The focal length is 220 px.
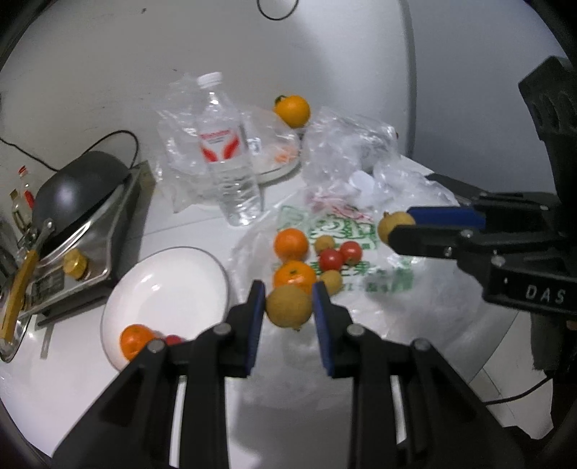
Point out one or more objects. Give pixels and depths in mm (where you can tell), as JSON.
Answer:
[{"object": "small tomato", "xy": [172, 339]}, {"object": "counter", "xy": [172, 231], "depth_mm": 354}]

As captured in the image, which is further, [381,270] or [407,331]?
[381,270]

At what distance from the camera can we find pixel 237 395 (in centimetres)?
14.9

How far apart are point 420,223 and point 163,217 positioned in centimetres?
43.5

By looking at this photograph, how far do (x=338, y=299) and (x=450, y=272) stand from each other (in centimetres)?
14.4

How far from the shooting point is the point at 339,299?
217 mm

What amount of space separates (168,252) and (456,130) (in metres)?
0.692

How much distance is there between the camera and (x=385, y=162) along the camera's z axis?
294 mm

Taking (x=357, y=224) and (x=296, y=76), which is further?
(x=296, y=76)

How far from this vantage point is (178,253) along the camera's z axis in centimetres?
26.2

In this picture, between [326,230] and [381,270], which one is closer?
[381,270]

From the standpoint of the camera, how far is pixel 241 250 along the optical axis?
0.209 meters

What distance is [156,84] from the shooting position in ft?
1.341

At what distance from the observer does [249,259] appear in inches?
8.38

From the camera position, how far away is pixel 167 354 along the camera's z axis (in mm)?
62

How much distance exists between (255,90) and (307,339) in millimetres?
612

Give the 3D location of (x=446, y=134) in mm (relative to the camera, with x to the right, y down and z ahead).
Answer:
(439, -271, 444)

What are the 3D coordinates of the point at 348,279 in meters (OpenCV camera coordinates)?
(0.069, 0.052, 0.234)
